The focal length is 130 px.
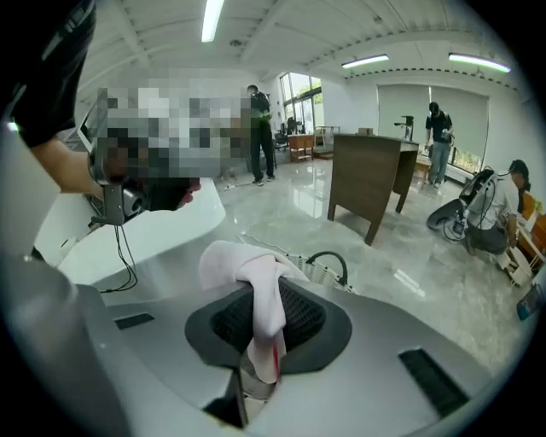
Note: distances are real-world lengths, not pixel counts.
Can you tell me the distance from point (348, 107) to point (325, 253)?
552.8cm

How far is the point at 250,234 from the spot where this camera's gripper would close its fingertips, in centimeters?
111.4

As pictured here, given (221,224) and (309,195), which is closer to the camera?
(221,224)

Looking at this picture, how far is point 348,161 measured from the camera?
780 millimetres

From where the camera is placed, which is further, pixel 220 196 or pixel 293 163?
pixel 293 163

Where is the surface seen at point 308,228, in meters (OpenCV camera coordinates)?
(0.318, 0.120, 1.144)

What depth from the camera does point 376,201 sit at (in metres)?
0.699

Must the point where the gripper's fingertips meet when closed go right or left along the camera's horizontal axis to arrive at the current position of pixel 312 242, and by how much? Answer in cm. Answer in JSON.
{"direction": "right", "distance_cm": 31.9}

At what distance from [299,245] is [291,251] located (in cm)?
8.9

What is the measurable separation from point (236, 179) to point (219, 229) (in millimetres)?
2690

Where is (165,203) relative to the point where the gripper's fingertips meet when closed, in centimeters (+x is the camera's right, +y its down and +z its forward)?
(-13.0, -6.8, 2.8)

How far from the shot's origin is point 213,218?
36.2 centimetres

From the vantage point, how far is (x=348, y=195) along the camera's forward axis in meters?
0.886

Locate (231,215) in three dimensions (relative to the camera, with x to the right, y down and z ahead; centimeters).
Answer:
(-51.3, 0.4, 153.2)

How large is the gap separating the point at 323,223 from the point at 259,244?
24.60 inches

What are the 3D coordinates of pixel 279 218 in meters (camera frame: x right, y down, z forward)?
(0.061, 0.039, 1.338)

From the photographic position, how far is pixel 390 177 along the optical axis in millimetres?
567

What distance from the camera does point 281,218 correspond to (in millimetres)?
1334

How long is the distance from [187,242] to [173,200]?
20.6 cm

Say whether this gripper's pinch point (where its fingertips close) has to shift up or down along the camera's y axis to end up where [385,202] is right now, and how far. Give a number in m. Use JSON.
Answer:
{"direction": "up", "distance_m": 0.130}

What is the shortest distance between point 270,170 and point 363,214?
6.573ft

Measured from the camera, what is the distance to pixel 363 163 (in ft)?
2.264

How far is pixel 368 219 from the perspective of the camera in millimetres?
800

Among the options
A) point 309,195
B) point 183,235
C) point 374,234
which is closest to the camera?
point 183,235

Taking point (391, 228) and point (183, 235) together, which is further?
point (391, 228)

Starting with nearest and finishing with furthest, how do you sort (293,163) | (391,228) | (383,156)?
(383,156), (391,228), (293,163)

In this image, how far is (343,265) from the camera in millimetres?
306
